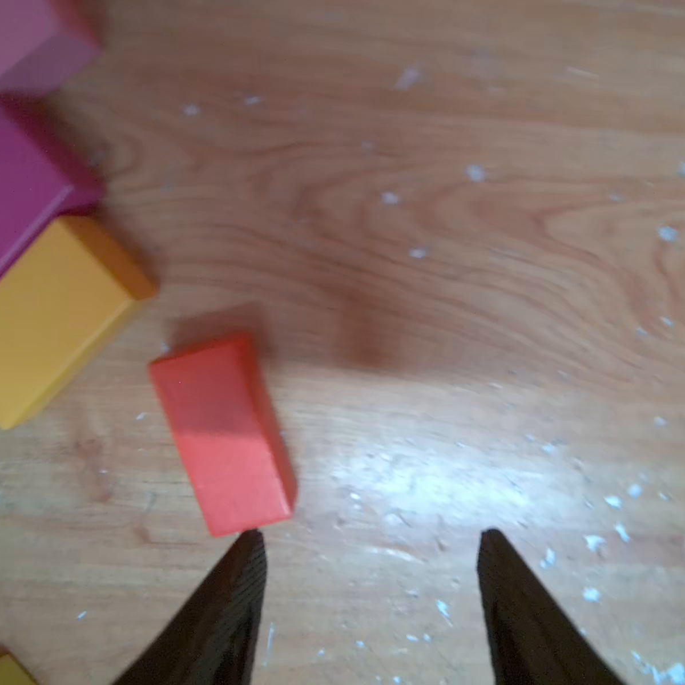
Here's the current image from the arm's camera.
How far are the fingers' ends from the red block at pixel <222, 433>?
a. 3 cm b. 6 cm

b

